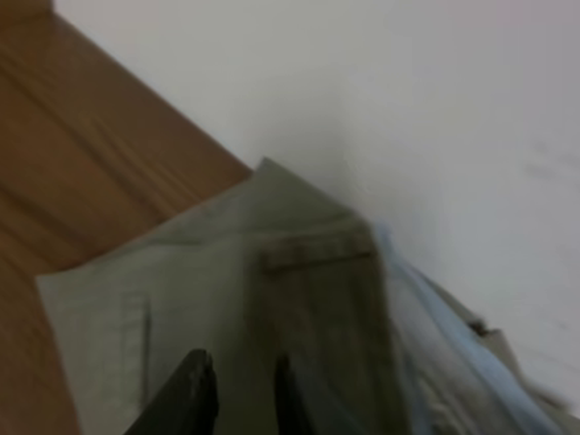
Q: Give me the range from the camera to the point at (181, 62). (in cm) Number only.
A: 31.0
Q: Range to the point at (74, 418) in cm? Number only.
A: 20.0
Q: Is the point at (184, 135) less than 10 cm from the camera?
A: No
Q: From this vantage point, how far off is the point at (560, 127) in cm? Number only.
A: 19.9
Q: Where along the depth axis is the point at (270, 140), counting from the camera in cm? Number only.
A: 30.3
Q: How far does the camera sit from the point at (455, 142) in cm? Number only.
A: 22.9
